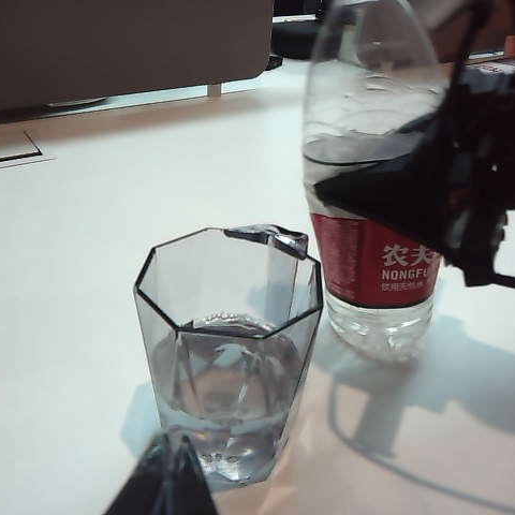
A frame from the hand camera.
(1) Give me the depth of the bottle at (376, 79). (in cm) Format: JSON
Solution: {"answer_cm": 22.6}
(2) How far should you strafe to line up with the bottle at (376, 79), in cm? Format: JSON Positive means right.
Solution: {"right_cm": 7.9}
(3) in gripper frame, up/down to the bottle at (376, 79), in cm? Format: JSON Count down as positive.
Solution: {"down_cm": -4.2}
